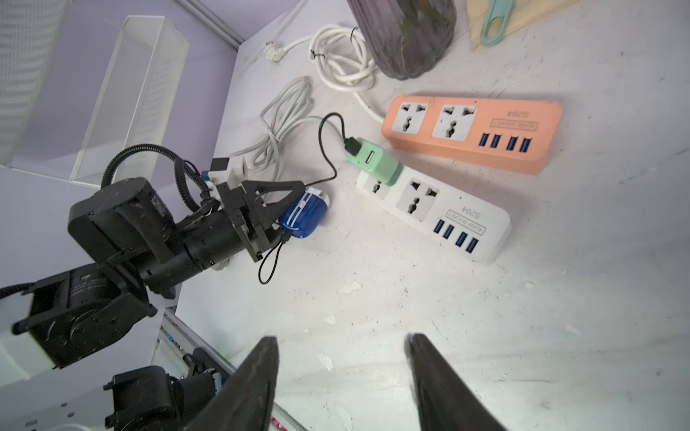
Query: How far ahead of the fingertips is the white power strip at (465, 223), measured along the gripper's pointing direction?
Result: 4.9 in.
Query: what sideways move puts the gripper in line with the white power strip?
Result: Right 4.3 in.
